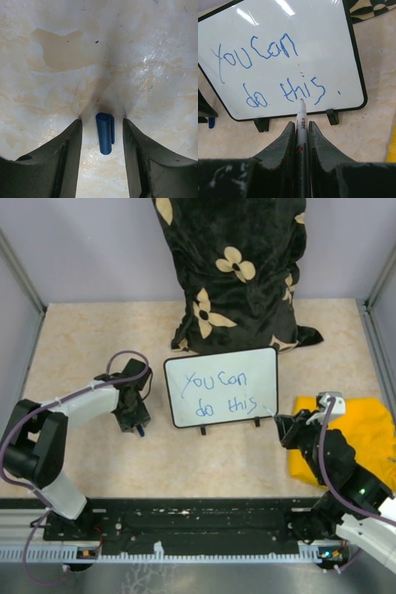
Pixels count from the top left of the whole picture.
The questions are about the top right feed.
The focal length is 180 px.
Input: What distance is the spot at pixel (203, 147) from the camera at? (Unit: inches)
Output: 18.0 in
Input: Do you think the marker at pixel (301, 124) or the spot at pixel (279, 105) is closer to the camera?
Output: The marker at pixel (301, 124)
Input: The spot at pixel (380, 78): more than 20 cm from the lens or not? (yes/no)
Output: Yes
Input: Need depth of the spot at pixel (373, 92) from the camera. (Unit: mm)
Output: 313 mm
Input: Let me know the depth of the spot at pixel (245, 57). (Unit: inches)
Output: 12.1 in
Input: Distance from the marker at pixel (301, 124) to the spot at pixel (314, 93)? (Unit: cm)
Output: 17.1 cm
